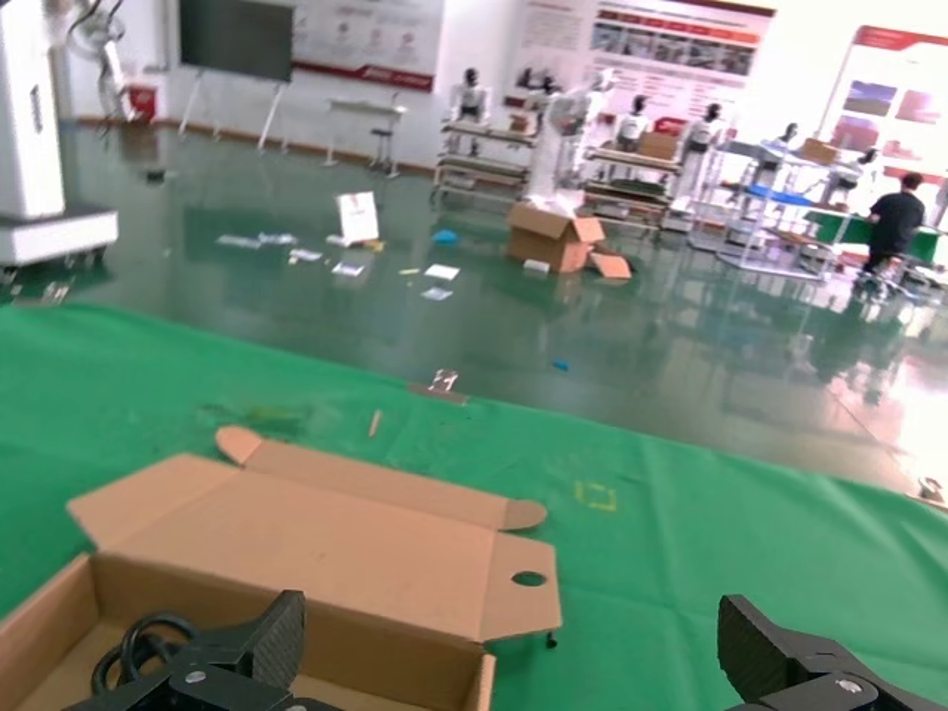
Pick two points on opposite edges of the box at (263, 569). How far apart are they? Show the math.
Actual size ≈ 30.6 cm
Endpoints: (65, 569), (554, 569)
Apparent size = 554 - 65 = 489 px
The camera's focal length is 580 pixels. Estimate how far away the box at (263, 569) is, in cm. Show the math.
Depth = focal length * actual size / apparent size = 580 * 30.6 / 489 = 36.3 cm
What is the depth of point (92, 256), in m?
3.044
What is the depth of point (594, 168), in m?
6.313
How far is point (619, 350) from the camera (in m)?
3.399
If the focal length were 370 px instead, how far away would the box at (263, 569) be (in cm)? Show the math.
Depth = focal length * actual size / apparent size = 370 * 30.6 / 489 = 23.2 cm
